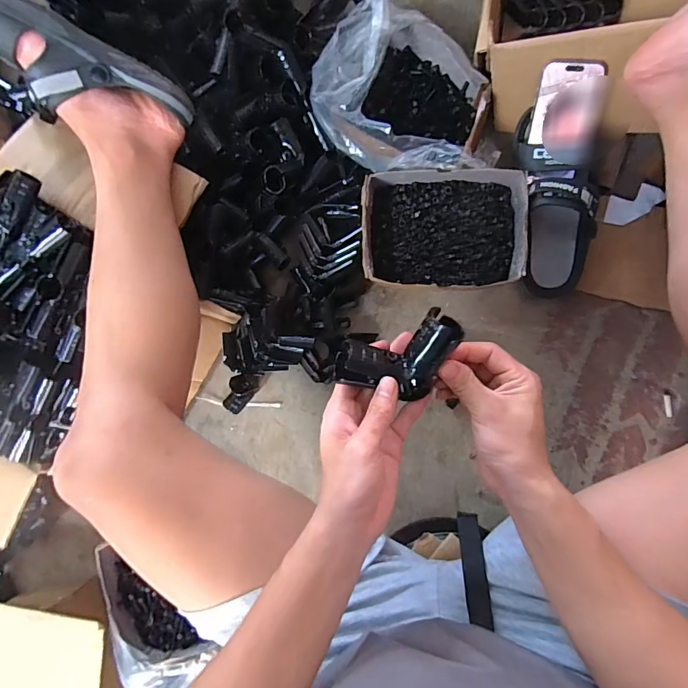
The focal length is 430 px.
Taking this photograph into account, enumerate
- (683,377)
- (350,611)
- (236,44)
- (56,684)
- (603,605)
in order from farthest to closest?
1. (56,684)
2. (683,377)
3. (236,44)
4. (350,611)
5. (603,605)

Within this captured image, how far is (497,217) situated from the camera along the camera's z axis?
0.575 metres

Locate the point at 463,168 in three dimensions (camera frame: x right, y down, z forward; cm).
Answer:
(15.5, -22.5, 53.2)

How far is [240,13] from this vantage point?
1.729 ft

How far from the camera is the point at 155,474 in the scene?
42.9cm

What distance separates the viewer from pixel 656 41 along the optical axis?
40.8cm

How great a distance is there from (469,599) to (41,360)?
57.5 cm

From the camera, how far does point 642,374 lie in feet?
1.993

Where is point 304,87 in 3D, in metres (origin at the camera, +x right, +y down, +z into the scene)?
(-0.051, -0.339, 0.560)

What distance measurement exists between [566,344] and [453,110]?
38.2 centimetres

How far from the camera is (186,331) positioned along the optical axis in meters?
0.509

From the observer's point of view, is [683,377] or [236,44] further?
[683,377]

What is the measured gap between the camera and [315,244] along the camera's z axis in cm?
60.5

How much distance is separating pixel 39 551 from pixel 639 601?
2.805 ft

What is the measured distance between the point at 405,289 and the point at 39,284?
47.6cm

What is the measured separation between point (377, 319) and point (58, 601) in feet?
2.122

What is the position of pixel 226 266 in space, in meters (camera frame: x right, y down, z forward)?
(-0.165, -0.110, 0.617)

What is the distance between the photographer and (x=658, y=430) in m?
0.604

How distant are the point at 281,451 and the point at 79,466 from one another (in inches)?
12.37

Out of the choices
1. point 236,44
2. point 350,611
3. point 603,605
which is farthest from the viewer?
point 236,44

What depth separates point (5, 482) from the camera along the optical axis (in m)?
0.608

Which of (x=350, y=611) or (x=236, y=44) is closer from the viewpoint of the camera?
(x=350, y=611)

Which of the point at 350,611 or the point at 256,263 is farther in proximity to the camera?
the point at 256,263
